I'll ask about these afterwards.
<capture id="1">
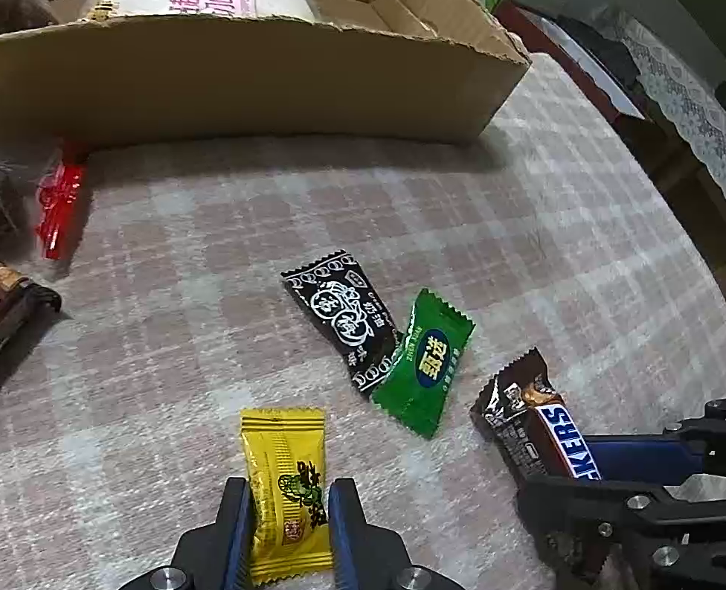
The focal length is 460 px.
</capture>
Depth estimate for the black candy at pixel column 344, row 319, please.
14.6 centimetres
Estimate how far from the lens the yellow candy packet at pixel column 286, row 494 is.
11.2 centimetres
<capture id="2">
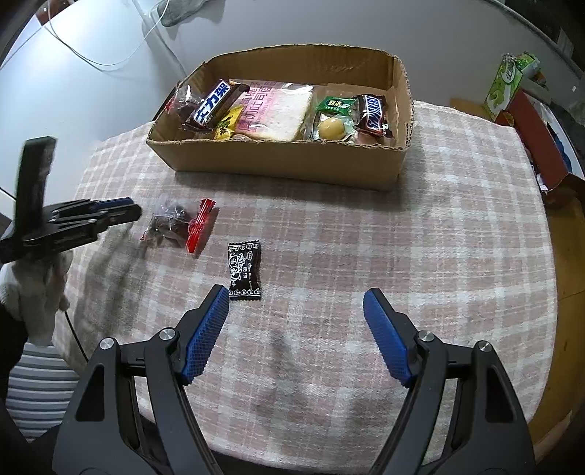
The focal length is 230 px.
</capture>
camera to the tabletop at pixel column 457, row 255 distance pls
15.9 centimetres
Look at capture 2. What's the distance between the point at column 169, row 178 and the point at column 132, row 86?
49.5 centimetres
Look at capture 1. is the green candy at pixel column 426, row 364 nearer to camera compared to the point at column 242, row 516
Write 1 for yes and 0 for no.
0
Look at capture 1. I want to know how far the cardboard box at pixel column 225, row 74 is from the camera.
14.7 centimetres
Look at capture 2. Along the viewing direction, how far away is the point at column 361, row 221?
18.6 centimetres
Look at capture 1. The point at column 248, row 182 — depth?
17.3 centimetres
